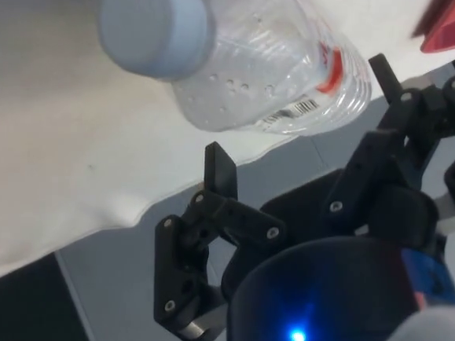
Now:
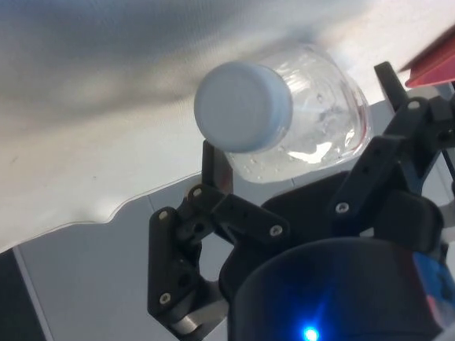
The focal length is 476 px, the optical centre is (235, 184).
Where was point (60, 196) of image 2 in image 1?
[64, 192]
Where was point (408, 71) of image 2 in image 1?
[421, 34]
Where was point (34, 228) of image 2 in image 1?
[58, 233]
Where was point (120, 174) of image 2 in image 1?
[122, 167]
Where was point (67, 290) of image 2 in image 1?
[111, 301]
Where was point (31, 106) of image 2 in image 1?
out of view
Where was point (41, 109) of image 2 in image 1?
out of view
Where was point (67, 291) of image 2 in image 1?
[111, 302]
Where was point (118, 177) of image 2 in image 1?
[121, 171]
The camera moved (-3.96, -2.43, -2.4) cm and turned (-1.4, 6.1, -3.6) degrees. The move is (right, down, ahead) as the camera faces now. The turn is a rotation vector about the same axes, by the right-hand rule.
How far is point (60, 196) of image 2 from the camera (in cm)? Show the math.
Match in image 1: (64, 192)
Lens distortion: small
With the camera's turn undone = (64, 192) rotated by (1.4, -6.1, 3.6) degrees = (4, 168)
Disparity in x = 4 - 60 = -56 px
Pixels from centre = 4 - 235 = -231 px
Depth = (focal length × move right - pixels from centre × move ahead) / disparity = (476 × (-3.96) - (-231) × (-2.4)) / (-56) = (-1884.96 - 554.4) / (-56) = -2439.36 / (-56) = 43.6 cm
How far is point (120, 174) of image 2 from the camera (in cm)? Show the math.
Match in image 1: (122, 167)
Lens distortion: small
With the camera's turn undone = (122, 167) rotated by (1.4, -6.1, 3.6) degrees = (68, 146)
Disparity in x = 68 - 120 = -52 px
Pixels from centre = 68 - 235 = -167 px
Depth = (focal length × move right - pixels from centre × move ahead) / disparity = (476 × (-3.96) - (-167) × (-2.4)) / (-52) = (-1884.96 - 400.8) / (-52) = -2285.76 / (-52) = 44.0 cm
